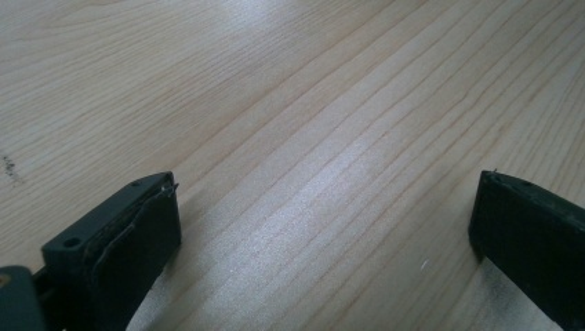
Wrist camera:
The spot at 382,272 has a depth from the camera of 10 cm.
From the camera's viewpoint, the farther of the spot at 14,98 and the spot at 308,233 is the spot at 14,98.
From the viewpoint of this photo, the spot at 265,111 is 12 cm away.
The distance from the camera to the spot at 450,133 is 12 cm.
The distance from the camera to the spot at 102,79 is 13 cm.
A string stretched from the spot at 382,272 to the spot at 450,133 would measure 6 cm.
